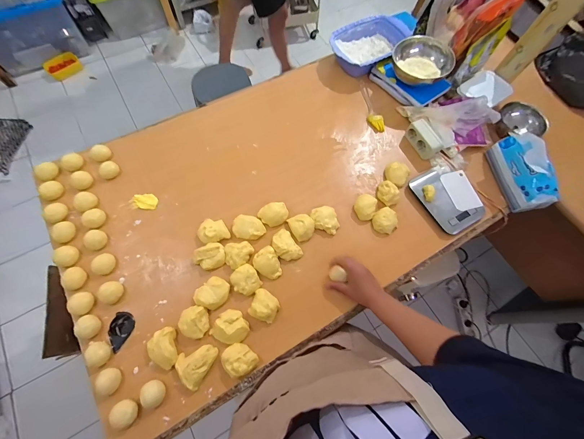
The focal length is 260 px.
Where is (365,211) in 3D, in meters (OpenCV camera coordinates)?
(0.187, -0.021, 0.677)

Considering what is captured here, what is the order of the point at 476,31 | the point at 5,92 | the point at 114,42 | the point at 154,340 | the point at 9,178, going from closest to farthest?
the point at 154,340 < the point at 476,31 < the point at 9,178 < the point at 5,92 < the point at 114,42

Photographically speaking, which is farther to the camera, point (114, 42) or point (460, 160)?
point (114, 42)

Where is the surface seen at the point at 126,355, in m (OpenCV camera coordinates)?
(-0.345, 0.282, 0.549)

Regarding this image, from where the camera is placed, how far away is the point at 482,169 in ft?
2.47

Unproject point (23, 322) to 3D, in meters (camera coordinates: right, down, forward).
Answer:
(-1.277, 0.488, 1.255)

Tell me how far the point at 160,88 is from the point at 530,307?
9.361 feet

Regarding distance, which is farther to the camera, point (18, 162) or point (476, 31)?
point (18, 162)

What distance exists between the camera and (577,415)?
1115 millimetres

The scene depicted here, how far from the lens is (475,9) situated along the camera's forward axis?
775mm

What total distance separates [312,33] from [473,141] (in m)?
1.82

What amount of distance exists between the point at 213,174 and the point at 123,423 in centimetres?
56.8

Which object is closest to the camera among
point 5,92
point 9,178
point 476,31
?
point 476,31

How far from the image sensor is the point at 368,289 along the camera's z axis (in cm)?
56.1

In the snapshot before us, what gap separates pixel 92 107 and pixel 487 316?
2.59 m

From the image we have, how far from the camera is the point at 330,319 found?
0.59 m

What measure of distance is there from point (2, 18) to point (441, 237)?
257.5 cm

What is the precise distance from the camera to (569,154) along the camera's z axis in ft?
3.35

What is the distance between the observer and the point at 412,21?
3.034ft

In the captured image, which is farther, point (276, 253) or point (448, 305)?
point (448, 305)

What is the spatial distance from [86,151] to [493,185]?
1.12 meters

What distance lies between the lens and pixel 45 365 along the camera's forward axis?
124.6 centimetres

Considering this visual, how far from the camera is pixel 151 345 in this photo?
534 mm
